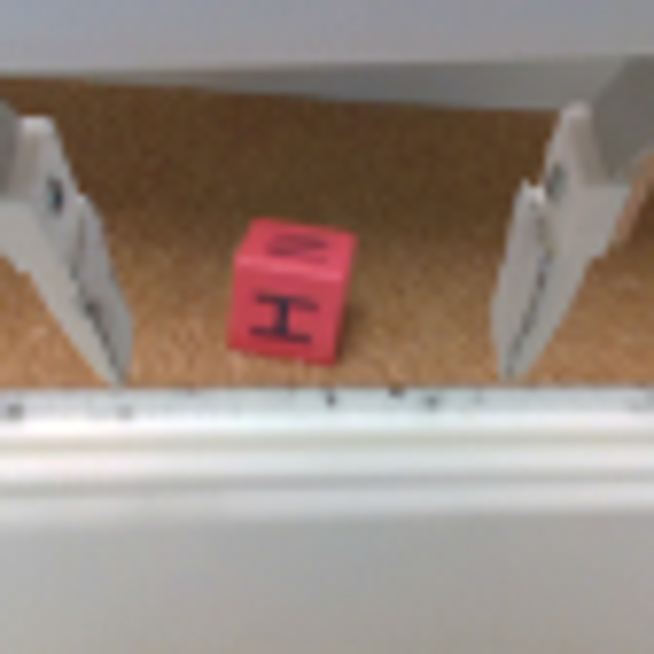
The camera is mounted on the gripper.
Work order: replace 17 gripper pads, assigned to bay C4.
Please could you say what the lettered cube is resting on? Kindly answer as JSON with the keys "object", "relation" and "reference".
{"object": "lettered cube", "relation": "on", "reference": "speckled brown surface"}
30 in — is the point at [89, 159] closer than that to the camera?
yes
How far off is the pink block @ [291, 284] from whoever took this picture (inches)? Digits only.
10.1
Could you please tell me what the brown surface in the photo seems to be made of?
It seems to be made of cork or a similar speckled material.
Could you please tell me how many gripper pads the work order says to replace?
17 gripper pads
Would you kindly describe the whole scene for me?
A small pinkish-red cube with dark letters on its faces sits on a speckled brown surface. Two pale gripper fingers reach in from the left and right sides, with the cube between them. A whitish ledge runs across the lower part of the view.
